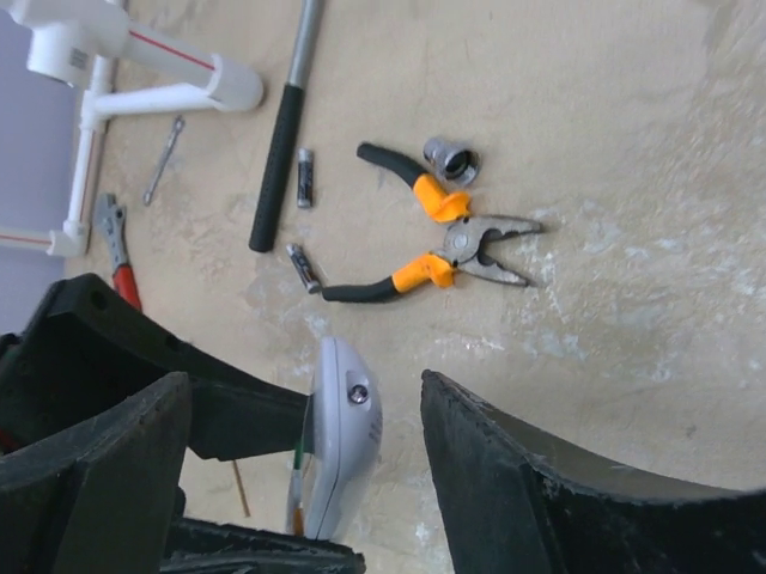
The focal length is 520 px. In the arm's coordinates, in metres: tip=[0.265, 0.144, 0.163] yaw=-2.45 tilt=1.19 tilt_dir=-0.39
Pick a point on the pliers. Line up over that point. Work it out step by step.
Pliers: pixel (481, 230)
Going straight down, the gripper lands at: (547, 379)
Error right in the image ≈ -0.023 m
Error up in the image ≈ 0.075 m
Image right, in the arm's axes = (cos(yaw), sin(yaw)) = (cos(-2.45), sin(-2.45)) = (-0.770, -0.638)
Image up, in the arm's axes = (-sin(yaw), cos(yaw)) = (0.638, -0.770)
Move = error right × image right + error up × image up = -0.023 × (-0.770, -0.638) + 0.075 × (0.638, -0.770) = (0.066, -0.043) m
New position = tip + move = (0.265, 0.144) + (0.066, -0.043) = (0.331, 0.101) m
Length of the move = √(0.066² + (-0.043)²) = 0.079 m
Lined up already (within 0.02 m)? 0.079 ≥ 0.02, so no
